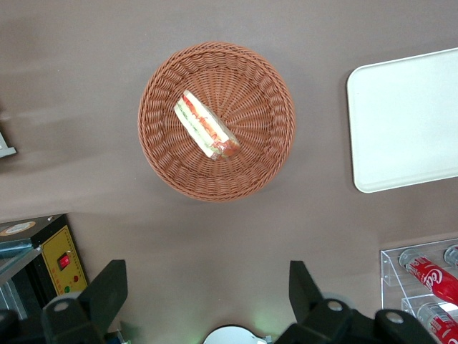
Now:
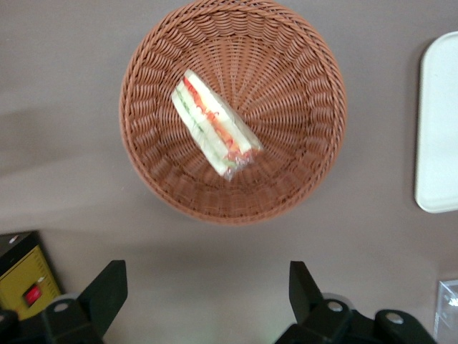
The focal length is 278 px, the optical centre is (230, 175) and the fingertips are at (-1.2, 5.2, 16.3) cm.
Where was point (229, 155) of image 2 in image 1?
[215, 144]
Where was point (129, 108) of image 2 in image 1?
[145, 116]
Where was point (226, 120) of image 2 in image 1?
[212, 122]
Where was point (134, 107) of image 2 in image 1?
[148, 116]
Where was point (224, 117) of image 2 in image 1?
[211, 120]
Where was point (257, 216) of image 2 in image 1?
[236, 194]
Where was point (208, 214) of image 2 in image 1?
[200, 193]
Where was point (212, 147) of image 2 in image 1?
[203, 140]
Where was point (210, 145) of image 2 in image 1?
[202, 138]
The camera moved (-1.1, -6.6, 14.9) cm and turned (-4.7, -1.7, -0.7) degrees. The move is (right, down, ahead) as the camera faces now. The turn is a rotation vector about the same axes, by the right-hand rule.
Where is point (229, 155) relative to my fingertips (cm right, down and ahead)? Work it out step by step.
Match in image 1: (215, 144)
Lens distortion: small
Without the rotation = (215, 144) rotated by (4.7, 1.7, 0.7) degrees = (224, 121)
Disparity in y = 121 - 155 = -34 px
Pixels from centre = 121 - 175 = -54 px
Depth = (focal length * move down - pixels from centre * move ahead) / disparity = (278 * (-6.6) - (-54) * 14.9) / (-34) = (-1834.8 - (-804.6)) / (-34) = -1030.2 / (-34) = 30.3 cm
Right of the camera = (x - centre x) * depth / focal length = (229 - 230) * 30.3 / 278 = -0.1 cm
Down from the camera = (y - centre y) * depth / focal length = (155 - 175) * 30.3 / 278 = -2.2 cm
Offset = (right, down, depth) - fingertips = (-0.1, -2.2, 30.3) - (-1.2, 5.2, 16.3) = (1.1, -7.4, 14.0) cm
Would the fingertips close on that exact spot? no
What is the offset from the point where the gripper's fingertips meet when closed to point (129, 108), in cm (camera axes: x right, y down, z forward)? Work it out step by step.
Match in image 1: (145, 116)
Lens distortion: small
Without the rotation = (145, 116) rotated by (4.7, 1.7, 0.7) degrees = (153, 91)
Disparity in x = 153 - 129 = 24 px
Pixels from centre = 153 - 230 = -77 px
Depth = (focal length * move right - pixels from centre * move ahead) / disparity = (278 * (-1.1) - (-77) * 14.9) / 24 = (-305.8 - (-1147.3)) / 24 = 841.5 / 24 = 35.1 cm
Right of the camera = (x - centre x) * depth / focal length = (129 - 230) * 35.1 / 278 = -12.8 cm
Down from the camera = (y - centre y) * depth / focal length = (108 - 175) * 35.1 / 278 = -8.5 cm
Offset = (right, down, depth) - fingertips = (-12.8, -8.5, 35.1) - (-1.2, 5.2, 16.3) = (-11.6, -13.7, 18.8) cm
Would the fingertips close on that exact spot? no
